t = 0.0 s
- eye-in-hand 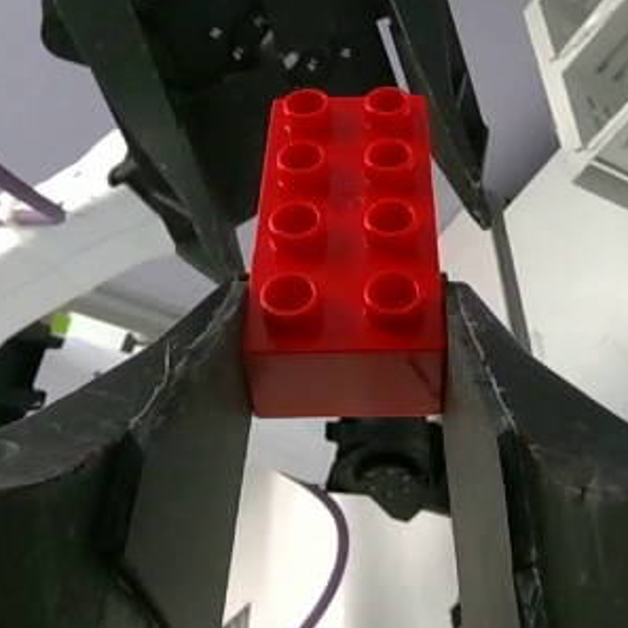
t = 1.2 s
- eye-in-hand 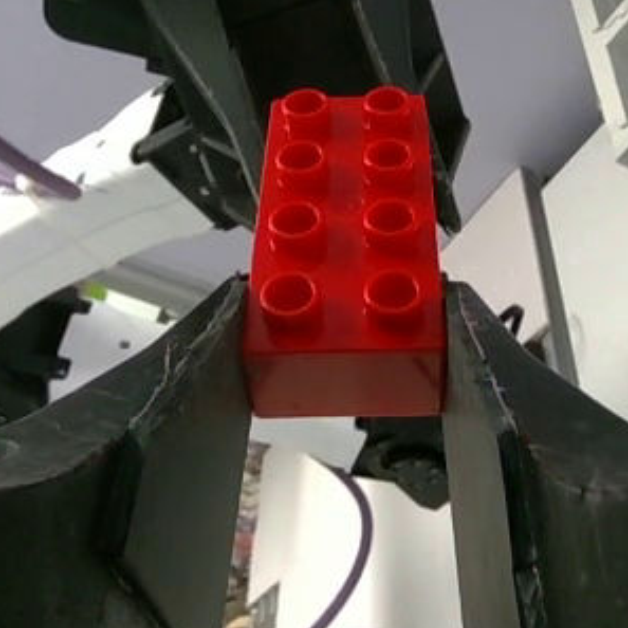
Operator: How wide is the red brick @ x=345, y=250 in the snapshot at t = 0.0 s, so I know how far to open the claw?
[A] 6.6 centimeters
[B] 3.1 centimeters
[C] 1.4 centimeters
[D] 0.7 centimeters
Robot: B
